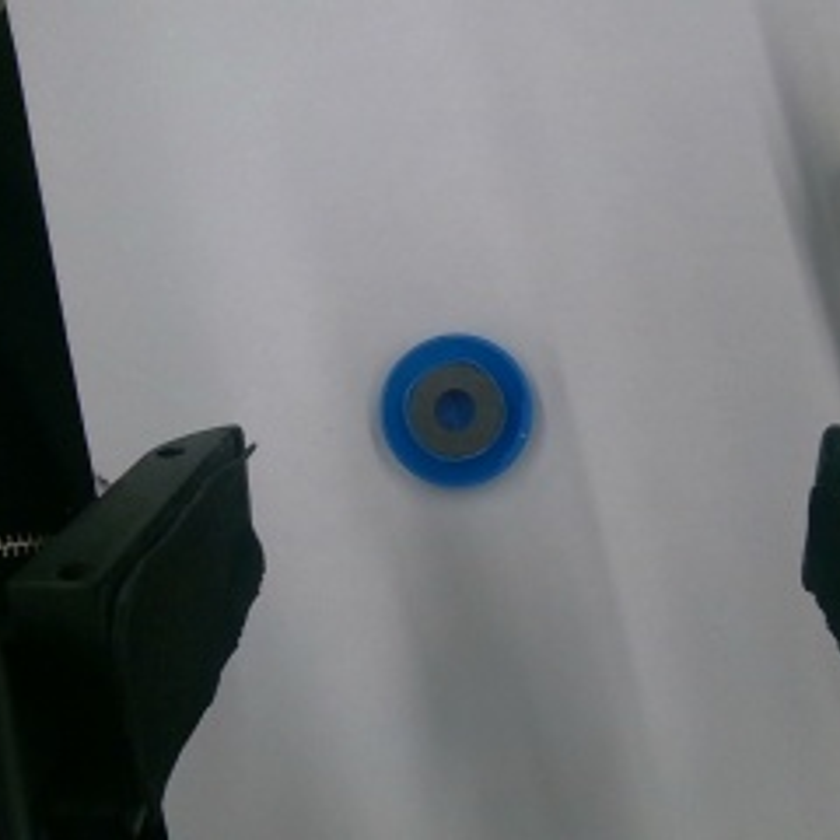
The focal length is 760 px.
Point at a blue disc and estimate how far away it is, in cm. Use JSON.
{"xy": [460, 400], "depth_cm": 14.7}
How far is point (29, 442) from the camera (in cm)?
19.8
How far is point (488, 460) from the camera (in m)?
0.14
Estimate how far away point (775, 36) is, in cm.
15.4
